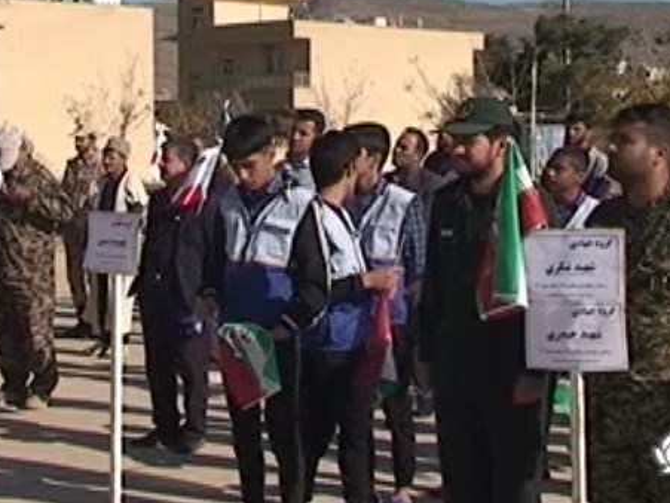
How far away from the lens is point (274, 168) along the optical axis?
805cm

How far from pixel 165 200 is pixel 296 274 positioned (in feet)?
11.6

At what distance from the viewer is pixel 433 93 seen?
242ft

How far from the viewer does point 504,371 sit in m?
6.68

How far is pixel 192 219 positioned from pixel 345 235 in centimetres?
301

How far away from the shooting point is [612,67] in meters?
59.6

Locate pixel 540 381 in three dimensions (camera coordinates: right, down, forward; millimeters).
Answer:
(735, 466, 6523)

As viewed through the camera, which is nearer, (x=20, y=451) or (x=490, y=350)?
(x=490, y=350)

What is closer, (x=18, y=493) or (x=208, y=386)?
(x=18, y=493)

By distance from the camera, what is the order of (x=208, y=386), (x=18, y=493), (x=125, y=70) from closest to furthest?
(x=18, y=493) < (x=208, y=386) < (x=125, y=70)

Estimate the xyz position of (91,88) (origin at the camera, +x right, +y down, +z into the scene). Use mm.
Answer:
(-8904, -5950, 65614)

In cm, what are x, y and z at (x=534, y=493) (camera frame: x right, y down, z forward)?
(73, 89, 671)

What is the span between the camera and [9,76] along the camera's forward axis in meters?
63.2

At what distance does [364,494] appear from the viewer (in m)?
8.38

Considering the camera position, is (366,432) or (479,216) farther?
(366,432)

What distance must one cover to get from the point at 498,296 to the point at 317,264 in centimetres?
133

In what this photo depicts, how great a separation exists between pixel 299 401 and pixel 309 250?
2.20ft

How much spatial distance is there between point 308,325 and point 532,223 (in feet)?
4.40

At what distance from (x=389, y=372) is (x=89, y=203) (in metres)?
6.82

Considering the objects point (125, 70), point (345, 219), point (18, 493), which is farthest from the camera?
point (125, 70)

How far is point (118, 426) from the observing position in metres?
7.28

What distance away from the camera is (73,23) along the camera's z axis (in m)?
65.4

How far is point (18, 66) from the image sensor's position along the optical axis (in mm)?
63619
